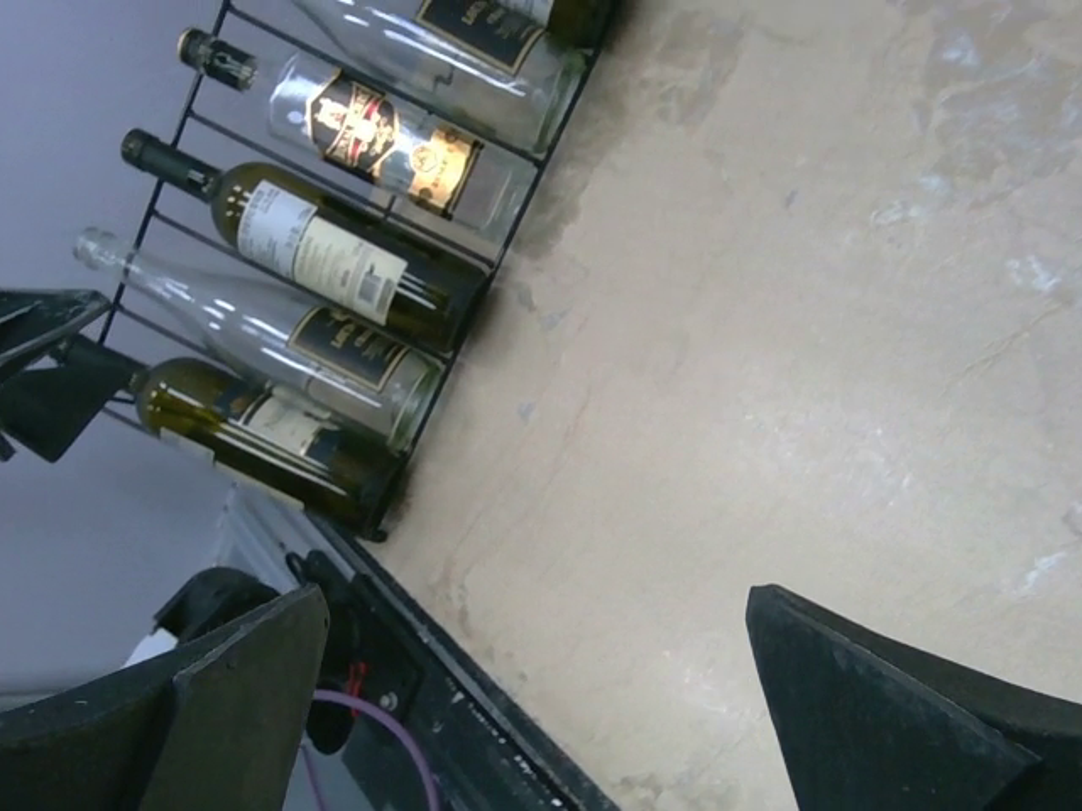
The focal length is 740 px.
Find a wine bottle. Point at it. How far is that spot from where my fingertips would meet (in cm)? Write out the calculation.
Where the fingertips would meet: pixel (535, 595), depth ~ 14.6 cm
Wine bottle: pixel (367, 130), depth ~ 52.7 cm
Forward = object depth - fingertip depth = 52.7 - 14.6 = 38.1 cm
Right of the fingertips ~ -12.7 cm
Down from the fingertips ~ -24.1 cm
Total distance = sqrt(forward**2 + right**2 + down**2) = sqrt(38.1**2 + (-12.7)**2 + (-24.1)**2) = 46.8 cm
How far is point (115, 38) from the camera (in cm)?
62.5
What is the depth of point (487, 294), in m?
0.602
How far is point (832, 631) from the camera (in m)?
0.107
